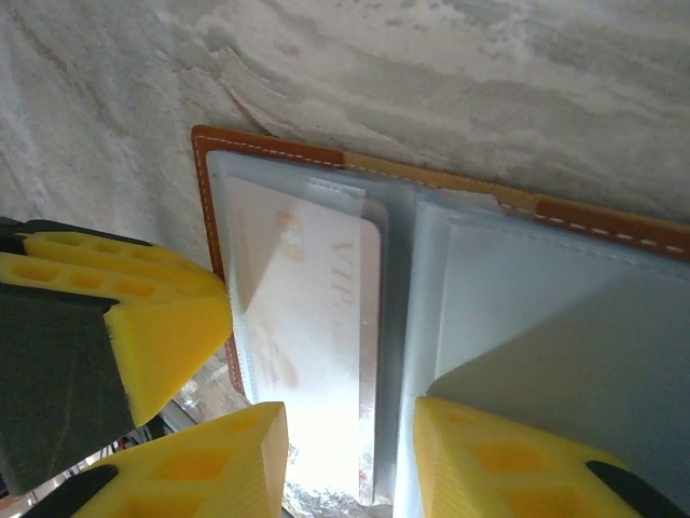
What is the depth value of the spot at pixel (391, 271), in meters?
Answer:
Around 0.089 m.
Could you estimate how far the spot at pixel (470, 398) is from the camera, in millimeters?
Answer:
Around 85 mm.
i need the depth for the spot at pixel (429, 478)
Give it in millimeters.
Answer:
Around 79 mm.
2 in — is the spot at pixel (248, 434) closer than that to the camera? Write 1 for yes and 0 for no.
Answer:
0
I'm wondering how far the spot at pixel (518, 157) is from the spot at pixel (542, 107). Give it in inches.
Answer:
Around 0.3 in.
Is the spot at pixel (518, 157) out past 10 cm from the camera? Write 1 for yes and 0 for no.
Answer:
0
